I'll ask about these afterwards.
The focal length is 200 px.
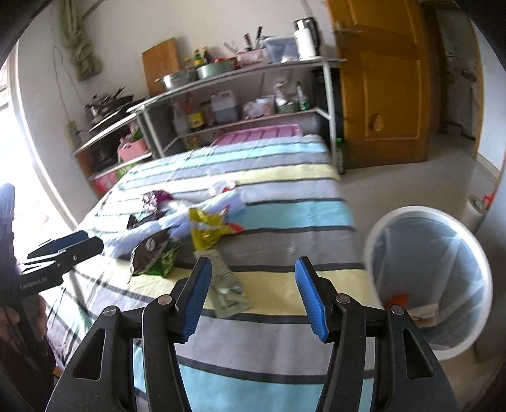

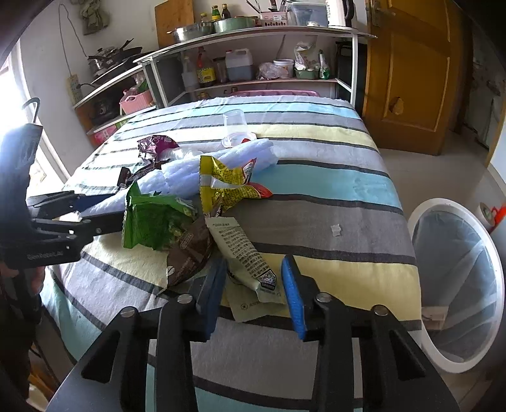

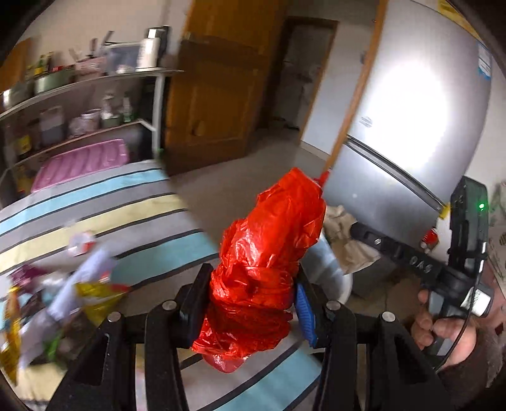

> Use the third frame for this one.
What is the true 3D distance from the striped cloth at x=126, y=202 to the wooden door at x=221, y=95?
It comes to 1173 millimeters.
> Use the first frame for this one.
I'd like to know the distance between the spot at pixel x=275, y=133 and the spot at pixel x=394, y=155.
Roughly 890 millimeters.
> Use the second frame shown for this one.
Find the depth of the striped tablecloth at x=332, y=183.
Maybe 173 millimeters.
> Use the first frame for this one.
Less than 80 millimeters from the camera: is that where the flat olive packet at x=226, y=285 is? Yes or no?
no
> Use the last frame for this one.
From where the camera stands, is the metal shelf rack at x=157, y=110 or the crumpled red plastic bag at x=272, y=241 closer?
Looks like the crumpled red plastic bag.
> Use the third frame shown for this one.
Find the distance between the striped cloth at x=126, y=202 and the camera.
Maybe 279 millimeters.
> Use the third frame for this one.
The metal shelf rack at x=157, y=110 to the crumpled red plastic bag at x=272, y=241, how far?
It's about 1019 millimeters.
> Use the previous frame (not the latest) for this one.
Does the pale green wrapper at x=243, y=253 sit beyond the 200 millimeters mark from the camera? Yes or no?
no
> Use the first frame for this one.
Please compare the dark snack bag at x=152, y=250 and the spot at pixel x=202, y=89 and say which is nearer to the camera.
It looks like the dark snack bag at x=152, y=250 is nearer.
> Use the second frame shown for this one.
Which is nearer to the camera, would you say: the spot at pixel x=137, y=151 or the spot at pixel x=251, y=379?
The spot at pixel x=251, y=379 is in front.
